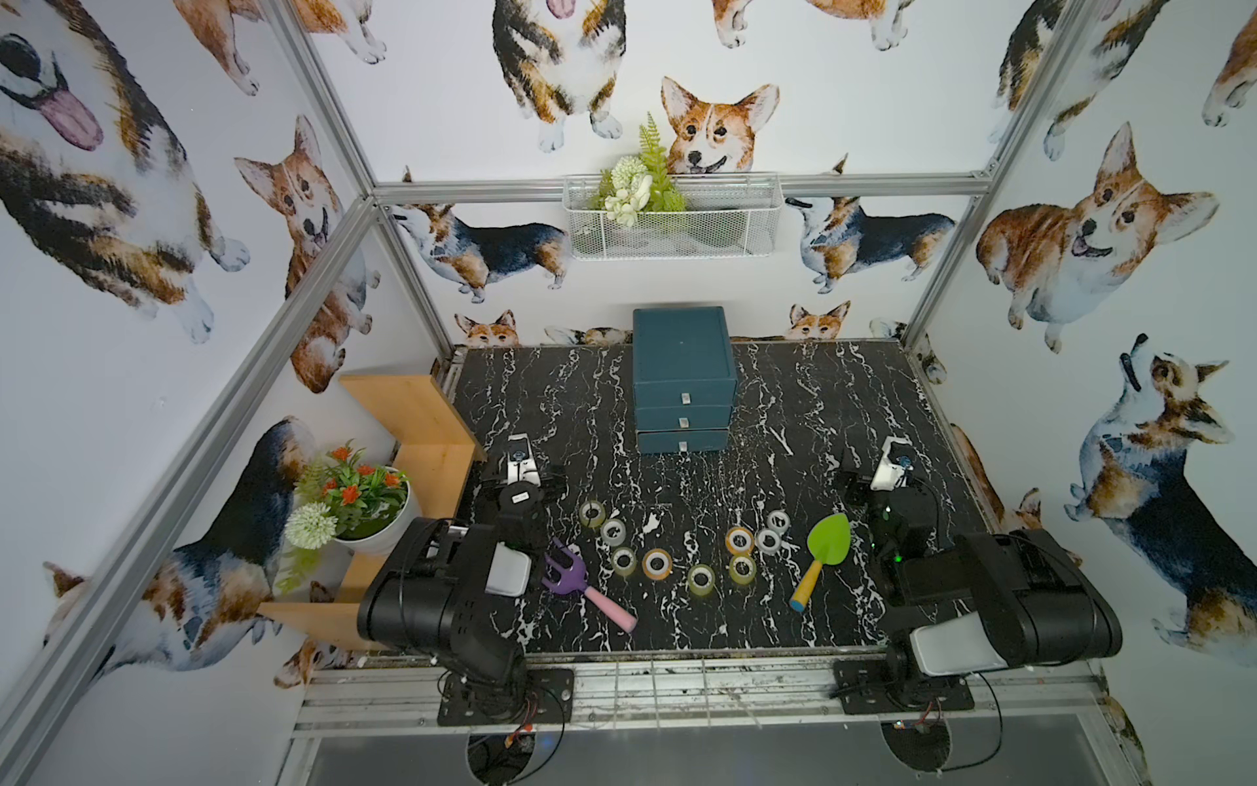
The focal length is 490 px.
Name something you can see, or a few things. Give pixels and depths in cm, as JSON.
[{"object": "green toy shovel", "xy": [829, 540], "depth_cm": 91.6}, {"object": "white wire basket", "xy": [725, 217], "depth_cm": 86.2}, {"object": "fern and white flowers", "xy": [631, 186], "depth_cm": 80.7}]
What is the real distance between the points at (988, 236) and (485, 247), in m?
1.049
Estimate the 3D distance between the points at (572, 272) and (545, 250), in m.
0.081
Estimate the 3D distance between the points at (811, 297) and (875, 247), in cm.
17.2
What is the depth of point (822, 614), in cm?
83.3
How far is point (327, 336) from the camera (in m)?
0.816
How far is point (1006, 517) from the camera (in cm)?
96.2
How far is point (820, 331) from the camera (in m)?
1.267
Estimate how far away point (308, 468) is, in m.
0.751
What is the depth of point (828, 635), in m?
0.812
